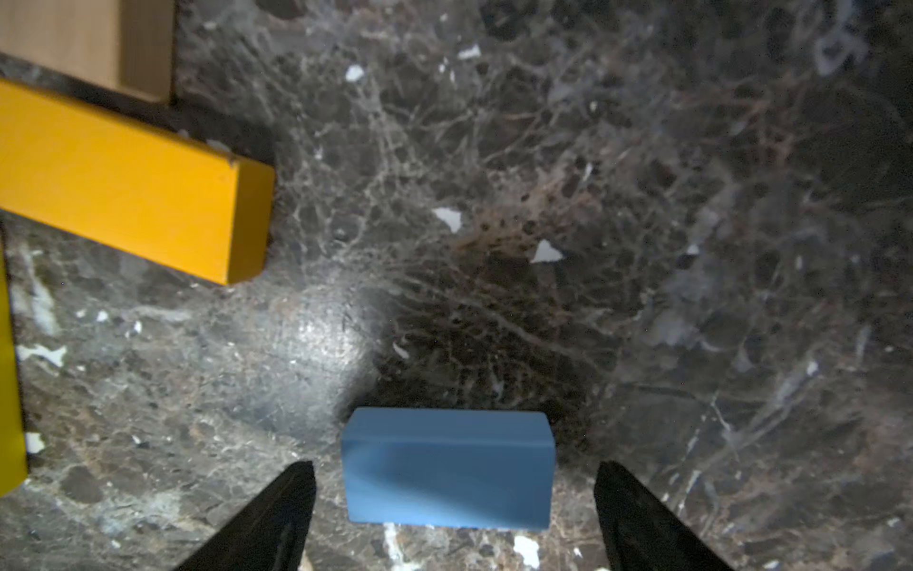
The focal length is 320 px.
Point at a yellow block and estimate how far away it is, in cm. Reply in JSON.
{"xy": [100, 175], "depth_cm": 7.5}
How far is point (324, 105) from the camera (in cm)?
8.3
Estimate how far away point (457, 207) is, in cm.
8.7
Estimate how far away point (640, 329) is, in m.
0.092
